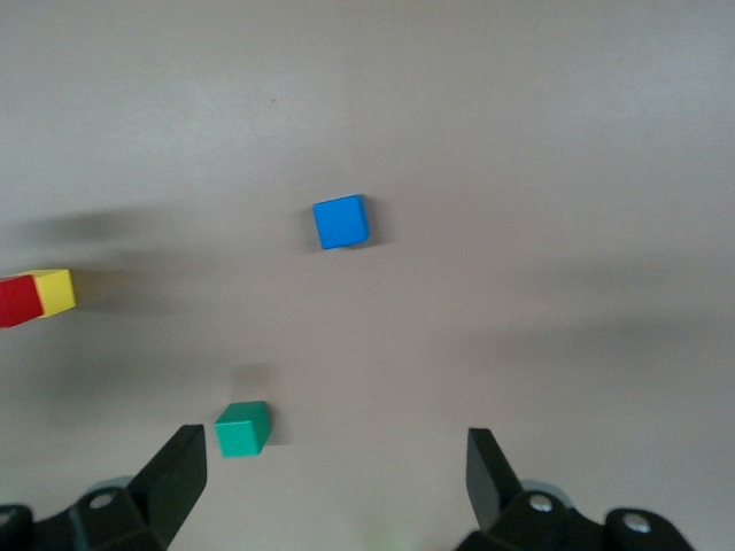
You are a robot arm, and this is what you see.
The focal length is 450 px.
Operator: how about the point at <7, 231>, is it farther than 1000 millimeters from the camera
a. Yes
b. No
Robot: b. No
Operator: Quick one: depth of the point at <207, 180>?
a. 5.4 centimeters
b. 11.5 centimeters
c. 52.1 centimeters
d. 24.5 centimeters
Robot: c. 52.1 centimeters
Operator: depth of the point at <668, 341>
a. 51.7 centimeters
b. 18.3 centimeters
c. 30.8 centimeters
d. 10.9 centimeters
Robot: a. 51.7 centimeters
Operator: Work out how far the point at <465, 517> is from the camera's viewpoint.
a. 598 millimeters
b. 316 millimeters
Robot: a. 598 millimeters
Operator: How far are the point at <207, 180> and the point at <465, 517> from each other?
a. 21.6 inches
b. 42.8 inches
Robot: a. 21.6 inches
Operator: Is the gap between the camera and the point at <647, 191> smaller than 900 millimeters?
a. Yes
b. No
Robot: a. Yes
